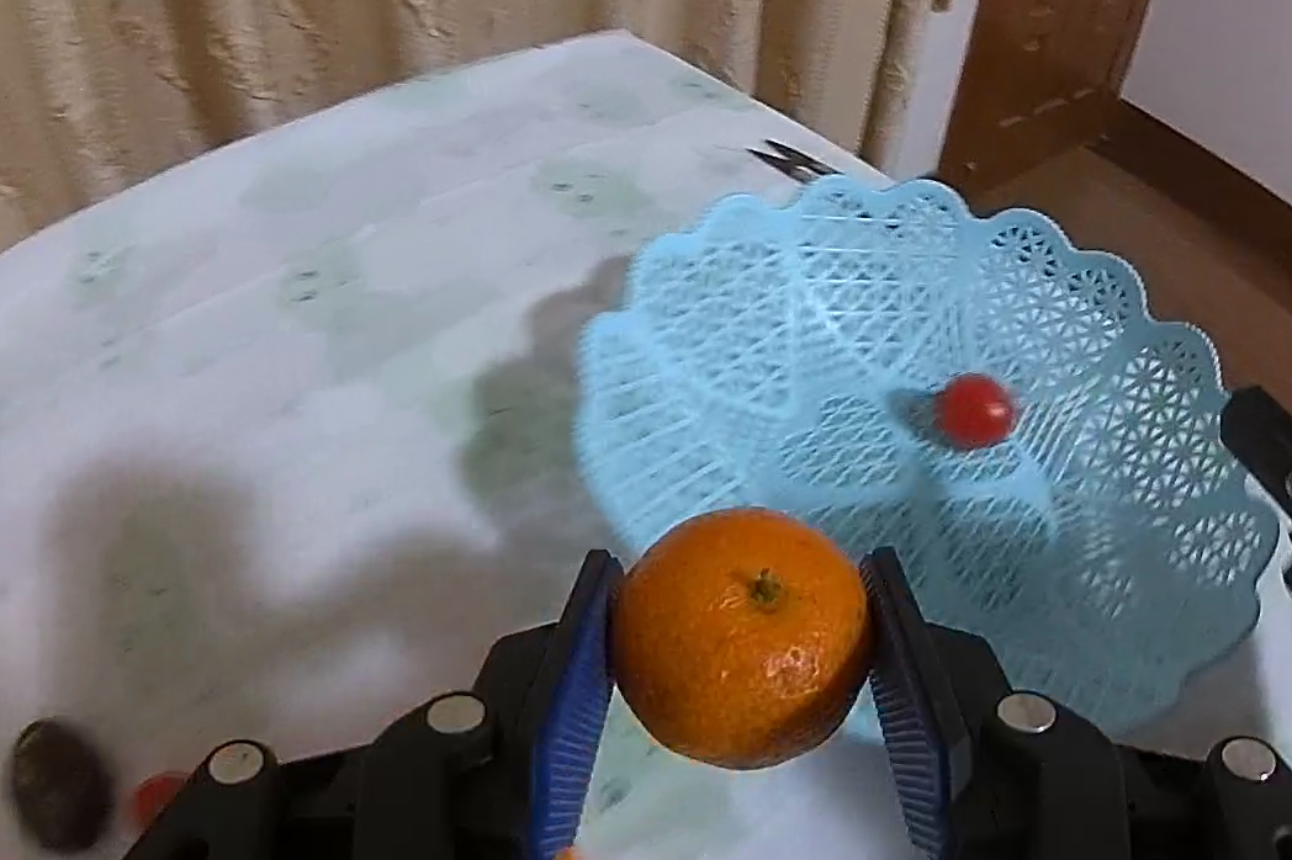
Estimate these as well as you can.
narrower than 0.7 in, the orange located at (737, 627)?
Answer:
No
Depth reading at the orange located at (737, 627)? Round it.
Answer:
4 in
